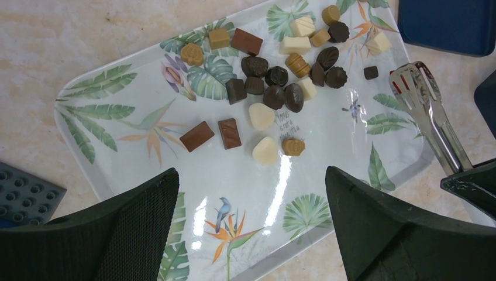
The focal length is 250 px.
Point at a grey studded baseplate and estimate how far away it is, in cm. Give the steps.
Position in the image: (31, 196)
Edges: (14, 222), (33, 175)
Apparent size = √((33 - 14)² + (222 - 175)²) = 51 px
True size ≈ 5.0 cm
Distance = focal length · true size / apparent size = 250 · 5.0 / 51 = 24.5 cm
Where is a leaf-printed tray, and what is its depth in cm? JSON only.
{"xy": [252, 207], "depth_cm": 32.5}
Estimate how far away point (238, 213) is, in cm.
32.2
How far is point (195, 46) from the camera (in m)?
0.29
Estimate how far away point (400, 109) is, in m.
0.38
